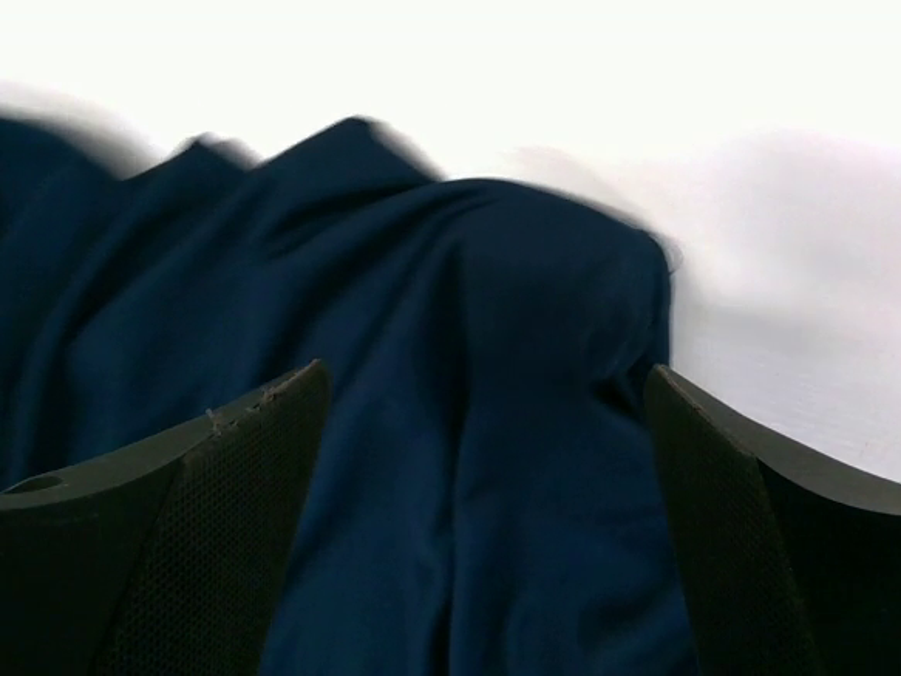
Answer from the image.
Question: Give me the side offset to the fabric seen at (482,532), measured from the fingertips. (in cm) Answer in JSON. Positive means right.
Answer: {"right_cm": -0.3}

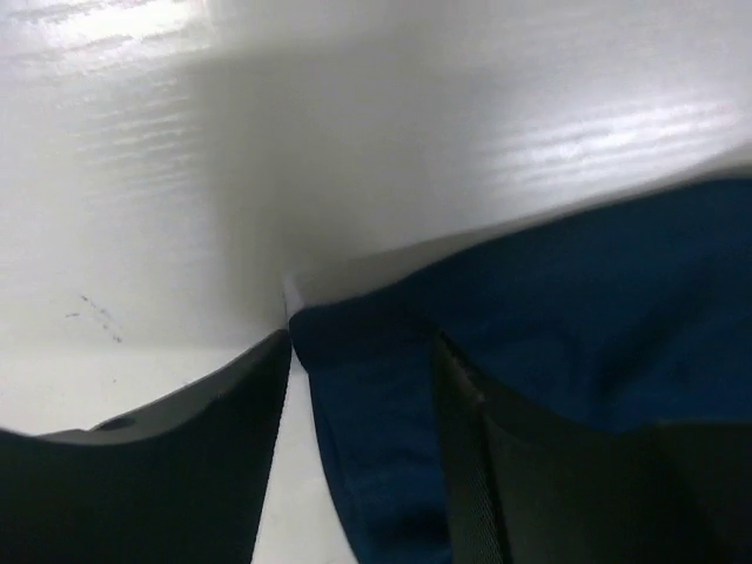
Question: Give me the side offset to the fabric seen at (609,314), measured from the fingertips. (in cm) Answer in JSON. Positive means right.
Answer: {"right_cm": 8.4}

